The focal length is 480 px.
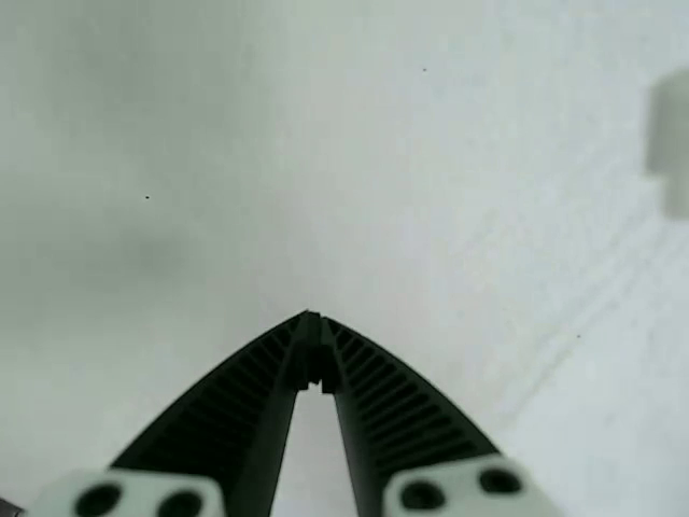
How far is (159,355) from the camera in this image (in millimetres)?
193

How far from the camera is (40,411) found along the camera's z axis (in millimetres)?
204

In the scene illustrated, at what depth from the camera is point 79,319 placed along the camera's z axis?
188 millimetres

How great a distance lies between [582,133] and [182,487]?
0.155m

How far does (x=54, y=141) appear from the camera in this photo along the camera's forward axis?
16.5cm

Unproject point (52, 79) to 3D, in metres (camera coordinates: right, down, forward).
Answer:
(-0.095, -0.058, 0.158)

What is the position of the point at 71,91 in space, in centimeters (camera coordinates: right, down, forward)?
(-8.9, -5.5, 15.9)

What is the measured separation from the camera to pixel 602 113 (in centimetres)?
15.8

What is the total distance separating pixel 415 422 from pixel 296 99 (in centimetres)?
11.0

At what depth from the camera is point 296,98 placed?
0.519 feet

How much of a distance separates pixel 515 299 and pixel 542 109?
68 millimetres

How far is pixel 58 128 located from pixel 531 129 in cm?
15.7

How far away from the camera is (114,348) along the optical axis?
7.58 inches

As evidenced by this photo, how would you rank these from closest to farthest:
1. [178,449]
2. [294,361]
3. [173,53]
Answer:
[178,449] → [294,361] → [173,53]

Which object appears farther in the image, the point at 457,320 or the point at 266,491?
the point at 457,320

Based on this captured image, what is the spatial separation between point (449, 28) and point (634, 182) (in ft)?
0.268

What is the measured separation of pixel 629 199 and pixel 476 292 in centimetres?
6.0

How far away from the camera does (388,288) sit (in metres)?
0.182

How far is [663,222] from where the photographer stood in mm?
171

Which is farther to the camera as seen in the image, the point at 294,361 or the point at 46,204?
the point at 46,204

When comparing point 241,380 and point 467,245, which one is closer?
point 241,380

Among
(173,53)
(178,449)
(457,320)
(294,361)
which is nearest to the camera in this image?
(178,449)

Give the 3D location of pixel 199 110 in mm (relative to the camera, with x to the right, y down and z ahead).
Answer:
(-48, -49, 160)
